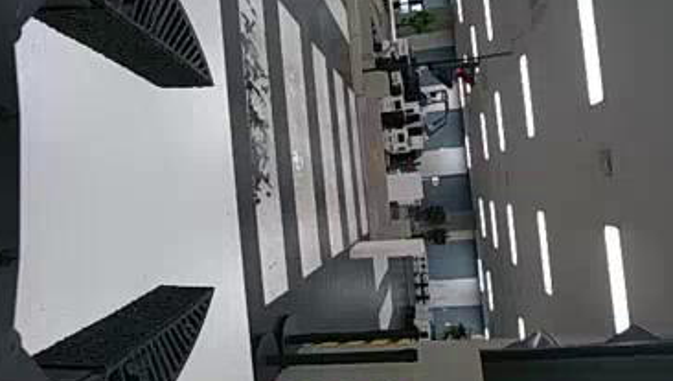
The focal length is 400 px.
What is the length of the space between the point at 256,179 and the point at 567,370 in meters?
1.873

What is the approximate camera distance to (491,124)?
9.241 metres

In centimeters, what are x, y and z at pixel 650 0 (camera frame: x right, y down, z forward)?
(220.8, -133.6, 267.3)

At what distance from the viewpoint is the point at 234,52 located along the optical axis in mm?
2369

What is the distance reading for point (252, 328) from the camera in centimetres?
227.2

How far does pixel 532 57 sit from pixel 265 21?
14.247ft

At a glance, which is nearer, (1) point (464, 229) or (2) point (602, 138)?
(2) point (602, 138)

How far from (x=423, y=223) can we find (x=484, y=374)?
13.131 meters

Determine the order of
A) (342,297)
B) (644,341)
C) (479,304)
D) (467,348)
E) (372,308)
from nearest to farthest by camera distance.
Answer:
1. (644,341)
2. (467,348)
3. (342,297)
4. (372,308)
5. (479,304)

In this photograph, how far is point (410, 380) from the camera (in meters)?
2.344

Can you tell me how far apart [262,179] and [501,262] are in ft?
28.982

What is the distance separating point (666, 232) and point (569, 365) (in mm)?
2113

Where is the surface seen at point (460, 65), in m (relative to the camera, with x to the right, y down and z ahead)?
(1.980, -1.996, 6.242)

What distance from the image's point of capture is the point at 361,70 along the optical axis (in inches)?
256.00

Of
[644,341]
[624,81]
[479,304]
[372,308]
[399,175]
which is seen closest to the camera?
[644,341]

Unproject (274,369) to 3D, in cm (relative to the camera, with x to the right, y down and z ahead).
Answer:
(-36.6, 106.9, 241.8)

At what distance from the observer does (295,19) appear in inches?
143.20

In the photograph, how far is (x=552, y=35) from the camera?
4722 mm

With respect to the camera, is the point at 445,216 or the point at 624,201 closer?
the point at 624,201

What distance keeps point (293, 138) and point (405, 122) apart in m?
6.610

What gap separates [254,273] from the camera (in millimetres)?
2372

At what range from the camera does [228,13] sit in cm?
234.5

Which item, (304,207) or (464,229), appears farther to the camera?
(464,229)
